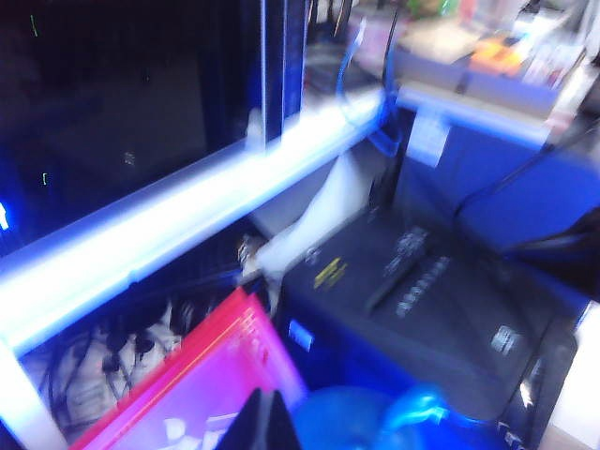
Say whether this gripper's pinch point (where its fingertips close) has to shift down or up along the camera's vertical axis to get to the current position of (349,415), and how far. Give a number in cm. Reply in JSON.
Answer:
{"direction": "down", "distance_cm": 17.1}

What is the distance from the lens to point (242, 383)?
0.615m

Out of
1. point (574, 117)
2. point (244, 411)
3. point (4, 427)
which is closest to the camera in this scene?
point (244, 411)

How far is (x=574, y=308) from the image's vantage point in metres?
0.722

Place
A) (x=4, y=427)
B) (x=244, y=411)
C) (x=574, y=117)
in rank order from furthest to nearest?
(x=574, y=117) > (x=4, y=427) > (x=244, y=411)

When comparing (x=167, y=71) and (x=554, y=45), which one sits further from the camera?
(x=554, y=45)

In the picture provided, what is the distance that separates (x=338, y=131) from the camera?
73.6 cm

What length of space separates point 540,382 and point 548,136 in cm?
37.3

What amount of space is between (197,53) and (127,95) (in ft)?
0.327

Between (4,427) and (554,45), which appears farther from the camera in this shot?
(554,45)

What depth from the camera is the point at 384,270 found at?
0.756m

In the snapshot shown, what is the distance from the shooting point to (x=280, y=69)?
544 mm

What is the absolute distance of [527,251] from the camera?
0.398 metres

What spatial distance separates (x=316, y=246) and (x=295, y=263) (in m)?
0.058

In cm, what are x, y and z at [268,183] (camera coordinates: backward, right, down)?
(-64.4, -6.0, -6.5)

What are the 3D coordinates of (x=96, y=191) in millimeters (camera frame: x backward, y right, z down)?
(-453, -224, -36)

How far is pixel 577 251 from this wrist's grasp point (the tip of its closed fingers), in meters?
0.364

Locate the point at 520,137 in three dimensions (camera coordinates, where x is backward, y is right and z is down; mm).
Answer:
(-700, 348, -145)

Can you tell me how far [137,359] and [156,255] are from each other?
304 mm

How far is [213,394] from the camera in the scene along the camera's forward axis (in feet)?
1.912

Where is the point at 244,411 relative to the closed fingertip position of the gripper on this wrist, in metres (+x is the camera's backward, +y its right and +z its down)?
(0.008, -0.004, 0.000)

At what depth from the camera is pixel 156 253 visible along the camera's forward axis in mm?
527

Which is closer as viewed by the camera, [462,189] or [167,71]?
[167,71]

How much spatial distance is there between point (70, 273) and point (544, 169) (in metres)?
0.692

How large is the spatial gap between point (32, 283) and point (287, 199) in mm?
489

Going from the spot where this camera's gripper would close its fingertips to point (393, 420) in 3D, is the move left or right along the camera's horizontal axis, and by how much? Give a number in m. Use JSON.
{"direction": "right", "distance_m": 0.093}

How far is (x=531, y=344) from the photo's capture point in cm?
66.2
